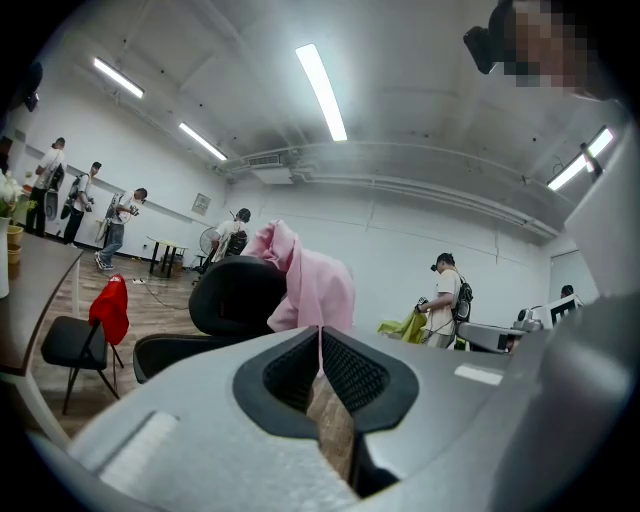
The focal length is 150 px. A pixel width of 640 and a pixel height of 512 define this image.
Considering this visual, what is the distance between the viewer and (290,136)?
2.550m

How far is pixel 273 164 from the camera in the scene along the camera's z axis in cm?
282.6

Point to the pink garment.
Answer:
(310, 285)

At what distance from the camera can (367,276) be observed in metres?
2.568

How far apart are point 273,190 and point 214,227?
2.430 m

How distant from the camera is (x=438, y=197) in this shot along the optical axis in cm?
200.8

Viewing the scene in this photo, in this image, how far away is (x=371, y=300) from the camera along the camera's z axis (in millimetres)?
2465

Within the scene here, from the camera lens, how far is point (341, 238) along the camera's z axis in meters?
2.862

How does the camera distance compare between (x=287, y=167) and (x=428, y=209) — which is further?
(x=287, y=167)

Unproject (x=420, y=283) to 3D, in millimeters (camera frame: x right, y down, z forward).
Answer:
(1708, 490, 2249)

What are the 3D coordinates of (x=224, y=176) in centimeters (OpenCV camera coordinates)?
(-312.0, -258.0, 417.7)

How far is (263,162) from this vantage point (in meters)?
2.864

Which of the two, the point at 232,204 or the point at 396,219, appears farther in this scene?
the point at 232,204

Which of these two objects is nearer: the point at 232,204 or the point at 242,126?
the point at 242,126

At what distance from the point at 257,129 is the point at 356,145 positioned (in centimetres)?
209.4

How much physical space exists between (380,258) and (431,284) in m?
0.996

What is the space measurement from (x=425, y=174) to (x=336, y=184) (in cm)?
190.8

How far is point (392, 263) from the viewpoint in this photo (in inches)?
97.12
